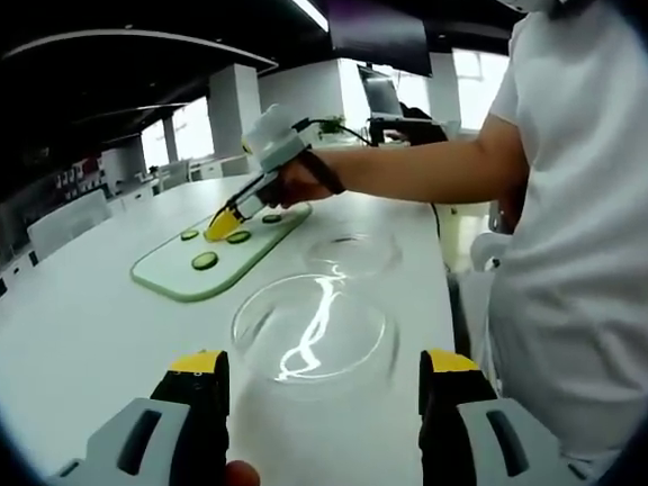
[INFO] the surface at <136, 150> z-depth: 5013 mm
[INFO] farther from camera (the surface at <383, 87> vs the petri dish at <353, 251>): The surface at <383, 87>
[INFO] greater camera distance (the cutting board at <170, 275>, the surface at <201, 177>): The surface at <201, 177>
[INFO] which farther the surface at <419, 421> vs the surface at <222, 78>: The surface at <222, 78>
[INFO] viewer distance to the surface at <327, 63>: 3746 mm
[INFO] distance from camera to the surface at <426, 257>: 226 mm
